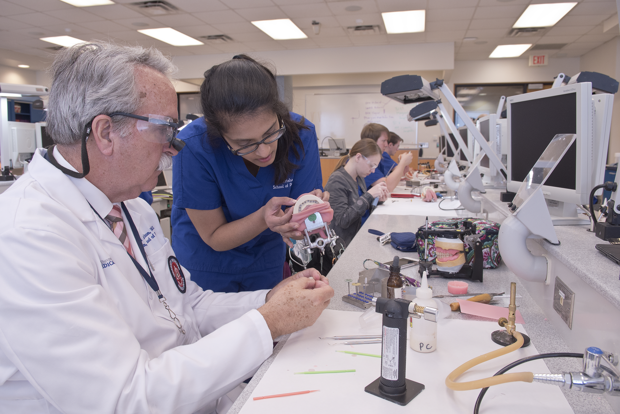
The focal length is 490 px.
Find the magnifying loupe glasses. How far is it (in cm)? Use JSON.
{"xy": [157, 129], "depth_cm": 94.6}
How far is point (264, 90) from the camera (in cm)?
115.9
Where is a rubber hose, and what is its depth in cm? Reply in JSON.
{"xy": [490, 378], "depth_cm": 75.4}
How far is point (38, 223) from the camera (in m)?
0.77
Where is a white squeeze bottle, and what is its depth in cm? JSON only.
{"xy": [423, 325], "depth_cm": 92.4}
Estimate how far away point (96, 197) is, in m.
0.92
